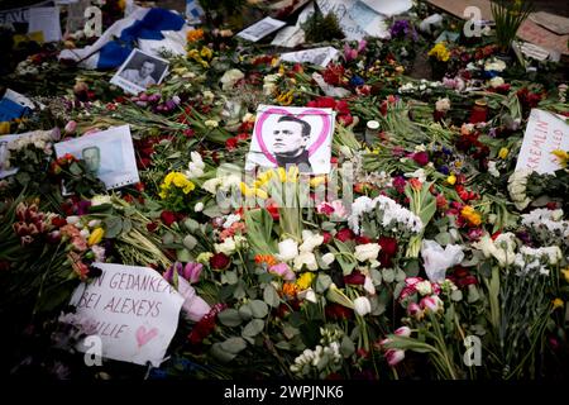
**Question:** Is the handwritten note at (x=130, y=313) at less than 0.7 m from the camera? Return JSON.
**Answer:** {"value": false}

**Question:** Report the point-to-point distance between the spot at (x=17, y=247) and the handwritten note at (x=130, y=313). (Unit: metres) Return JSON.
**Answer:** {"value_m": 0.40}

**Question:** I need to know which of the spot at (x=293, y=148) and the spot at (x=17, y=329) is farther from the camera. Return JSON.
**Answer:** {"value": "spot at (x=293, y=148)"}

